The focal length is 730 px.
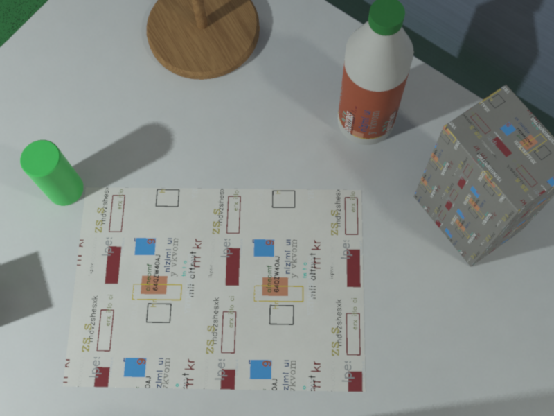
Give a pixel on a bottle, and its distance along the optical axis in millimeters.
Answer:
(374,74), 660 millimeters

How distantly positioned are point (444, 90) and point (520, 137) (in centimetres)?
22.1

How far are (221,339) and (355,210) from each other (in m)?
0.19

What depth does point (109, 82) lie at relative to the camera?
830mm

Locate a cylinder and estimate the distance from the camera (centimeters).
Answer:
(51,172), 70.3 centimeters

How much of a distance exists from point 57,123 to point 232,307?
0.949 ft

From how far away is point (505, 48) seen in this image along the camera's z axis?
789 millimetres

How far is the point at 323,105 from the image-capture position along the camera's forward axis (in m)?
0.81

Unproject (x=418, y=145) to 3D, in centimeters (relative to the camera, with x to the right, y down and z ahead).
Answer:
(15.4, -6.8, 79.4)

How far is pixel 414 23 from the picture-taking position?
861 mm

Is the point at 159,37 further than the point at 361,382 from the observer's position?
Yes

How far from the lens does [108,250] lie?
76.2 cm

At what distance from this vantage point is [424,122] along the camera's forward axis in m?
0.80

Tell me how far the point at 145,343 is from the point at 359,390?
216 millimetres

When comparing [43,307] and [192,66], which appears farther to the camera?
[192,66]

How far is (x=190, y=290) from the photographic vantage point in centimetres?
74.5

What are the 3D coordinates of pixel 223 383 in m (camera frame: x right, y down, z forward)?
(-0.053, 0.171, 0.713)

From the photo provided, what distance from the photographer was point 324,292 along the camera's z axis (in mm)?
741

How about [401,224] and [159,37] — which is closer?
[401,224]

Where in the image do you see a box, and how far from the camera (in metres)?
[488,175], 0.597 metres
